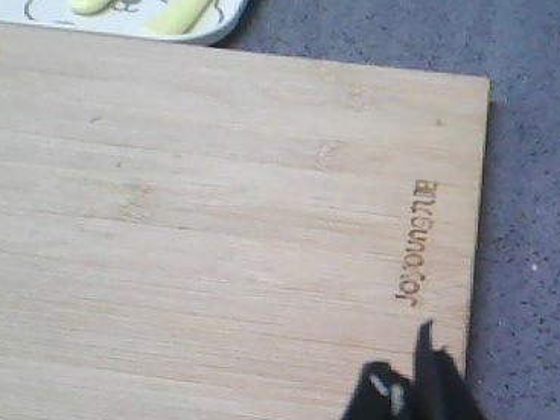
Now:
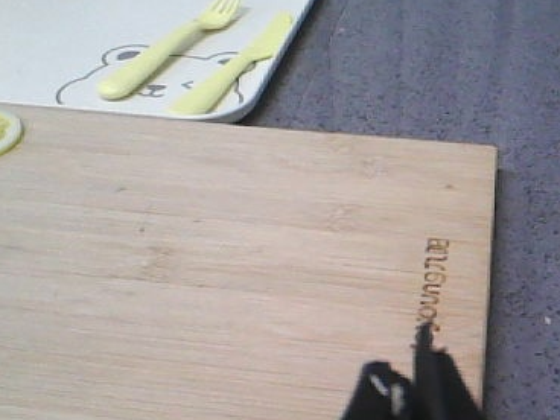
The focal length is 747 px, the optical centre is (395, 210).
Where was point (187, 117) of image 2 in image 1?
[164, 38]
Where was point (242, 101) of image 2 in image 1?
[223, 19]
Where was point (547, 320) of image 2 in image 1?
[533, 266]
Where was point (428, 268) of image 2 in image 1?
[415, 213]
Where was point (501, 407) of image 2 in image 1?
[485, 356]
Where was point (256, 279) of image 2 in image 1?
[238, 221]
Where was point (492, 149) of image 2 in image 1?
[484, 81]
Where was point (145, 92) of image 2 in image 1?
[119, 6]
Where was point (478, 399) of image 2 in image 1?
[462, 349]
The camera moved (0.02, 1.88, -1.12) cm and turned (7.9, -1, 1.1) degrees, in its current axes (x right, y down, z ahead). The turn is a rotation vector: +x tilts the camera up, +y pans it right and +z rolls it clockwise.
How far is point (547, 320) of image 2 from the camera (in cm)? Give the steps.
Same point in image 1: (533, 266)
Lens distortion: small
With the camera's turn undone = (533, 266) rotated by (-7.9, 1, -1.1) degrees = (552, 369)
Shift in y = 369 - 320 = 49 px
Pixels from centre = 369 - 210 = 159 px
Depth = (focal length * move down - pixels from centre * move ahead) / shift = (747 * 1.88 - 159 * (-1.12)) / 49 = (1404.36 - (-178.08)) / 49 = 1582.44 / 49 = 32.3 cm
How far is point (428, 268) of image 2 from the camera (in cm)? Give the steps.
Same point in image 1: (415, 213)
Lens distortion: small
With the camera's turn undone = (415, 213) rotated by (-7.9, 1, -1.1) degrees = (429, 316)
Shift in y = 316 - 268 = 48 px
Pixels from centre = 316 - 210 = 106 px
Depth = (focal length * move down - pixels from centre * move ahead) / shift = (747 * 1.88 - 106 * (-1.12)) / 48 = (1404.36 - (-118.72)) / 48 = 1523.08 / 48 = 31.7 cm
